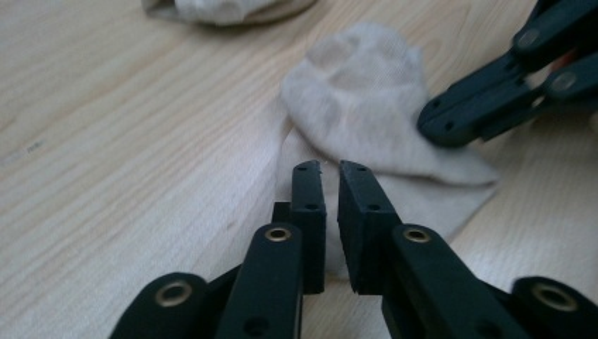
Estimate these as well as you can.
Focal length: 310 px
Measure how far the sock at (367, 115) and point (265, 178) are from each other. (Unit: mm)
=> 49 mm
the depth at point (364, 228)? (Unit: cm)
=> 7.3 cm
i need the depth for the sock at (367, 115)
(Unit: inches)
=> 4.6 in
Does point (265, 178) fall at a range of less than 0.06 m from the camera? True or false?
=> False
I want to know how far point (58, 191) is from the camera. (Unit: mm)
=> 123 mm
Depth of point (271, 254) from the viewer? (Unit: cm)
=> 6.1 cm
